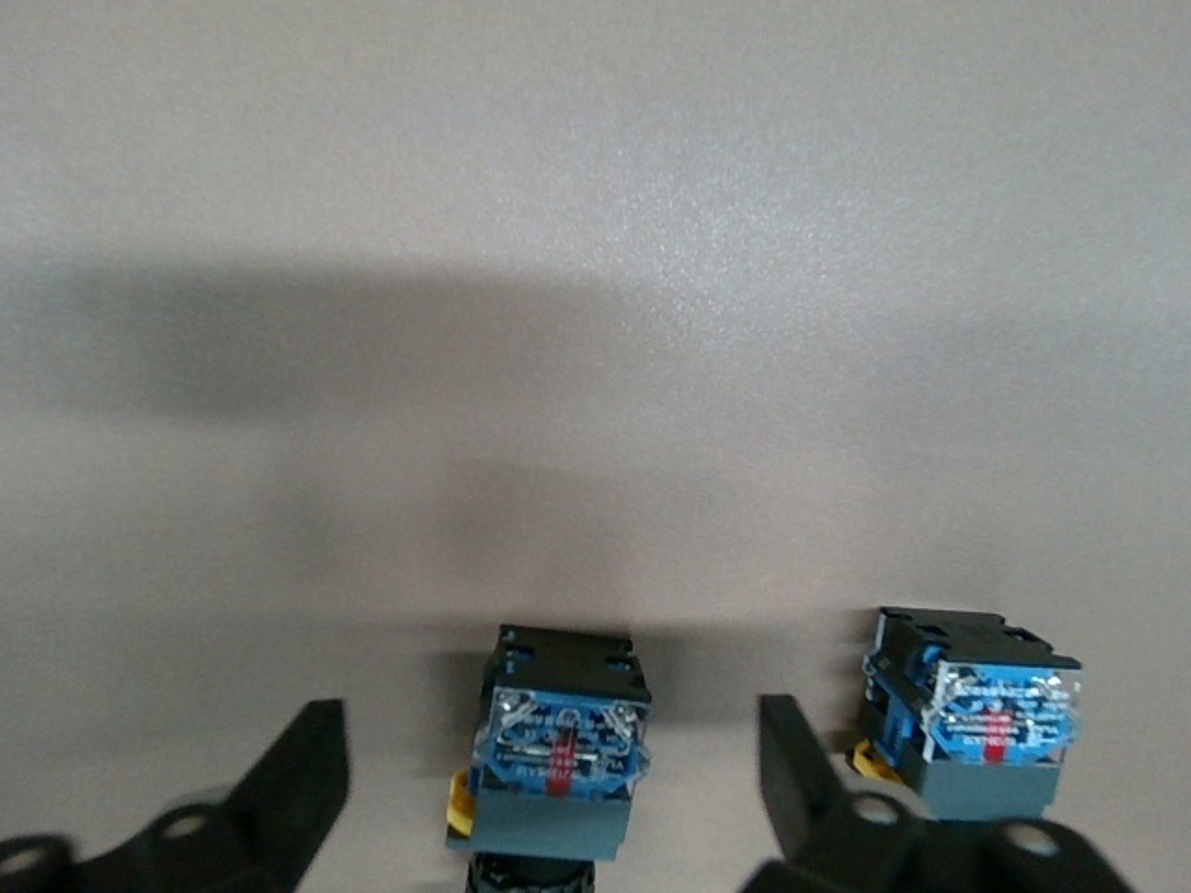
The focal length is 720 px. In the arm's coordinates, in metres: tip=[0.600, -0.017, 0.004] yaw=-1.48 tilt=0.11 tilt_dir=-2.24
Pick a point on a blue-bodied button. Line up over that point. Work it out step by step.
Blue-bodied button: at (559, 743)
Where the gripper would land: (552, 711)
Offset right in the picture ~ 0.001 m
Offset up in the picture ~ 0.005 m (measured in the arm's xy plane; from this camera angle, the point appears below the landing spot)
Picture right, in the arm's axes = (cos(yaw), sin(yaw)) = (cos(-1.48), sin(-1.48)) = (0.091, -0.996)
Picture up, in the arm's axes = (-sin(yaw), cos(yaw)) = (0.996, 0.091)
Move = offset right * picture right + offset up * picture up = 0.001 * (0.091, -0.996) + 0.005 * (0.996, 0.091) = (0.005, -0.001) m
Target = tip + move = (0.600, -0.017) + (0.005, -0.001) = (0.605, -0.018) m
Length of the move = sqrt(0.005**2 + (-0.001)**2) = 0.005 m
Lined up before the move (within 0.02 m)? 0.005 < 0.02, so yes
